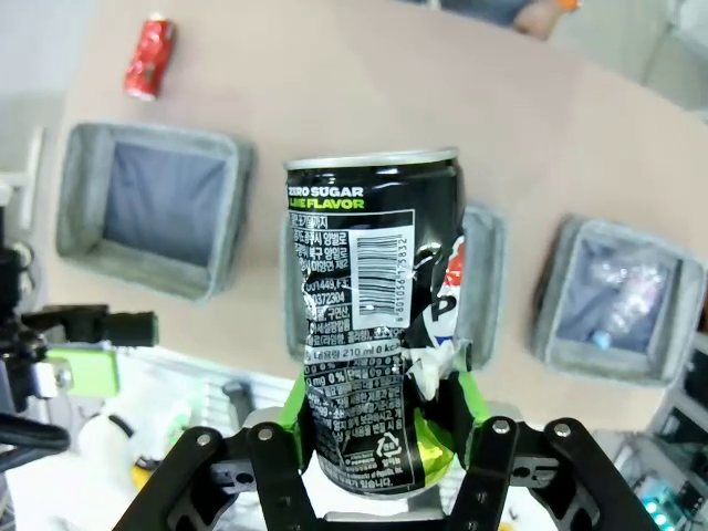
1. Please tell me whether the can at (371, 322) or the spot at (582, 42) is farther from the camera. Return JSON.
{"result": "spot at (582, 42)"}
2. How far is the can at (371, 322) away from the spot at (257, 403), in mm? Return JSON.
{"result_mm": 740}
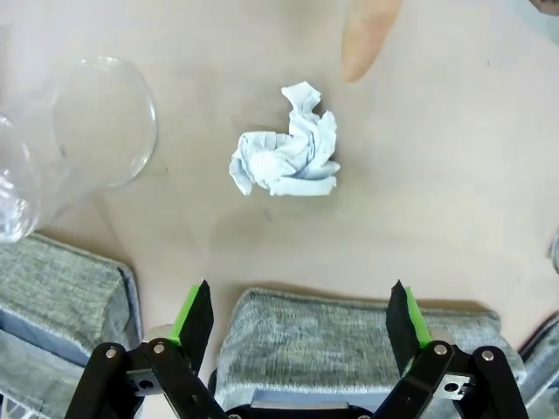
3. Please tell me whether the spot at (491, 178) or the crumpled white tissue at (287, 157) is farther from the camera. Return JSON.
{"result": "spot at (491, 178)"}
4. How far is the spot at (227, 191) away from the crumpled white tissue at (287, 157), in mm? Return JSON.
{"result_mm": 44}
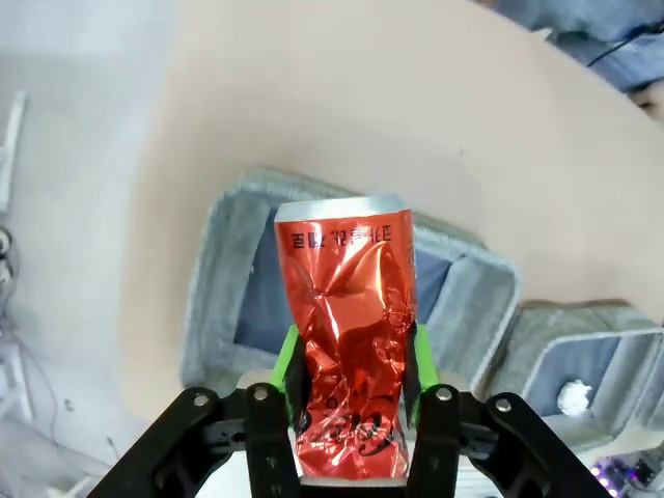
5. Please tell me whether the spot at (572, 359) or the crushed red can at (351, 379) is farther from the camera. Return JSON.
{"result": "spot at (572, 359)"}
6. How far is the crushed red can at (351, 379) away from the spot at (582, 284), in mm? Return JSON.
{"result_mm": 537}
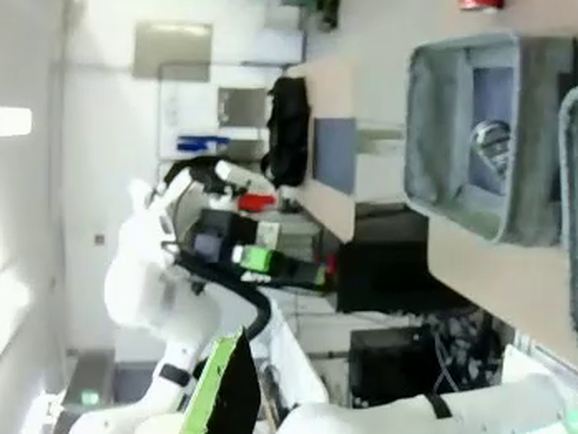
7. Please tell me whether the spot at (555, 215) or the spot at (304, 37) is farther from the camera. Return JSON.
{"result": "spot at (304, 37)"}
8. How far is the spot at (78, 311) away from the spot at (132, 87), in mm? Return JSON.
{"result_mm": 2467}
